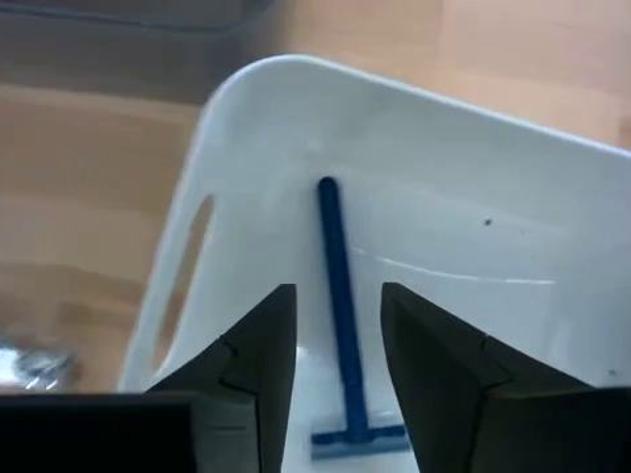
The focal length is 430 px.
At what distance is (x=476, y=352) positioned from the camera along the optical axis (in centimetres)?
6.9

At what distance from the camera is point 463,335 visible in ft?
0.249

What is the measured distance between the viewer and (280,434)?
0.081m

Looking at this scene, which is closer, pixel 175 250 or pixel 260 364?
pixel 260 364

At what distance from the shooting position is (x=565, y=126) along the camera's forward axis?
0.656 ft

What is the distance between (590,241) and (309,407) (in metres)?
0.147

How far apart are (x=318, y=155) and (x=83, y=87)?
11.5 centimetres

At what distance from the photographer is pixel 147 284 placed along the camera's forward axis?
0.636 feet

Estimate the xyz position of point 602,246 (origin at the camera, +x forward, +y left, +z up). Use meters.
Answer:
(0.194, -0.129, -0.004)

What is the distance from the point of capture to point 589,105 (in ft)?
0.658

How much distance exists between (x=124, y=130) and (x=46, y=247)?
6.5 centimetres

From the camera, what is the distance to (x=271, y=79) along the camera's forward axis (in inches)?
7.49

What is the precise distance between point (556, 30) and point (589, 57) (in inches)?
0.77

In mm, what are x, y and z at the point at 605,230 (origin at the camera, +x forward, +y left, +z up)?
(195, -131, 3)

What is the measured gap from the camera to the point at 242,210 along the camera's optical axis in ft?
0.640

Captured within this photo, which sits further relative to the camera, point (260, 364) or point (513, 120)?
point (513, 120)

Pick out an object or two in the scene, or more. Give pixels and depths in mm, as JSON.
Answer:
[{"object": "blue razor", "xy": [335, 309], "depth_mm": 190}]
